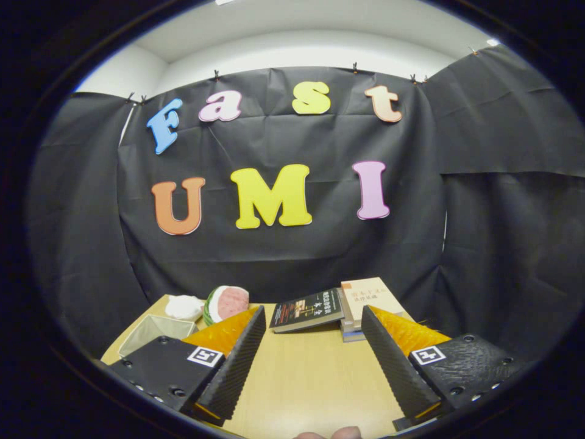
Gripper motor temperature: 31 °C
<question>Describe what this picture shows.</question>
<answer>A fisheye view past two gripper jaws shows a light wooden table with books, a watermelon-patterned item and a bin on it, in front of a dark curtain decorated with colourful letters.</answer>
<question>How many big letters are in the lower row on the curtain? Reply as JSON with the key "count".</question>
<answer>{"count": 3}</answer>
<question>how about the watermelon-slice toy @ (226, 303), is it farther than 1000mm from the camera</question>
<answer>No.</answer>
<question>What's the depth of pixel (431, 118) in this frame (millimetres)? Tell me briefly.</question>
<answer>The depth is 748mm.</answer>
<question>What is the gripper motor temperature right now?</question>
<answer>The gripper motor temperature is 31 °C.</answer>
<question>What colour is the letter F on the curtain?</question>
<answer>The letter F is blue.</answer>
